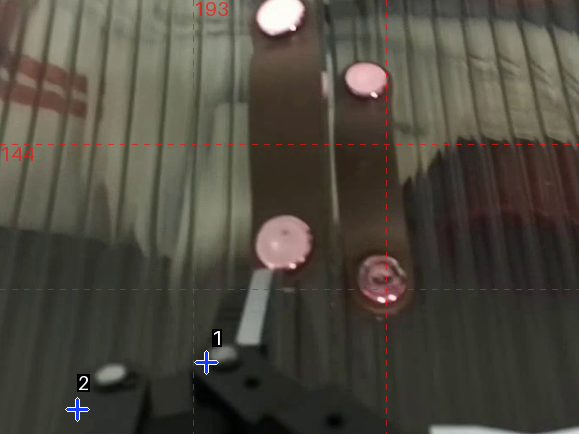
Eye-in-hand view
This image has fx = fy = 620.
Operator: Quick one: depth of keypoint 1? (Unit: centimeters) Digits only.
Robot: 11.4
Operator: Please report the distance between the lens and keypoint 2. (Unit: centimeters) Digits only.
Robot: 10.2
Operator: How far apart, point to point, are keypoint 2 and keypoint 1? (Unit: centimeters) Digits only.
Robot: 2.3
